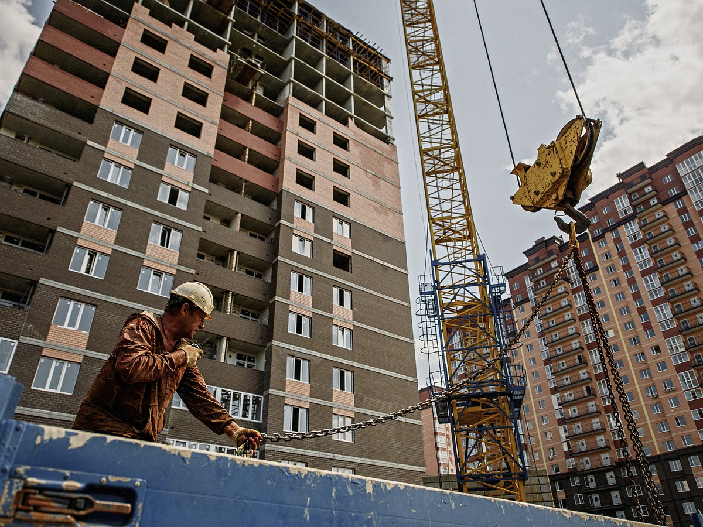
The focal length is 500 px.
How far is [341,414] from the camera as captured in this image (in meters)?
25.5

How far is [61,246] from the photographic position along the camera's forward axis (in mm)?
20797

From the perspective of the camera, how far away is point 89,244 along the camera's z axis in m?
21.6

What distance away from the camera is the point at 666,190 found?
190 ft

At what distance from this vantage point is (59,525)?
201 centimetres

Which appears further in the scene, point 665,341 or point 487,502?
point 665,341

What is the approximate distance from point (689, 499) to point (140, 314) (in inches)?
2249

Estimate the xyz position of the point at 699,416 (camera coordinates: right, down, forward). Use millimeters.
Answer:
(33420, 14701, 48094)

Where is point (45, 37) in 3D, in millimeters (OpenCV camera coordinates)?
(-15344, -11343, 25172)

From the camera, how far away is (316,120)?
35.8m

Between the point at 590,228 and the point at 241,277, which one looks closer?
the point at 241,277

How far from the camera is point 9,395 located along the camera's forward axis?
6.89 ft

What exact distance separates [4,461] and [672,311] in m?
62.0

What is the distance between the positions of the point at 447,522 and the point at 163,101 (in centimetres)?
2919

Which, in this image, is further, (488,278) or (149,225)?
(488,278)

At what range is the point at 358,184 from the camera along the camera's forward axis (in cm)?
3534

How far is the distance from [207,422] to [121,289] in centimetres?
1955

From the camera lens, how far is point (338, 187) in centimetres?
3378

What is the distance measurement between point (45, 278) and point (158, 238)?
525 cm

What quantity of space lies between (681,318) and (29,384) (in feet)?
187

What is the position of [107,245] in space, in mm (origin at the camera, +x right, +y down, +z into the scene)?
(-10741, -787, 22062)

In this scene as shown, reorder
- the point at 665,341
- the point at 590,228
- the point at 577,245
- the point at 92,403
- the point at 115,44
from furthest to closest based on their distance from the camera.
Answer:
the point at 590,228, the point at 665,341, the point at 115,44, the point at 577,245, the point at 92,403

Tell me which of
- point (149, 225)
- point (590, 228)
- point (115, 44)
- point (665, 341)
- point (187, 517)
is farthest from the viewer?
point (590, 228)
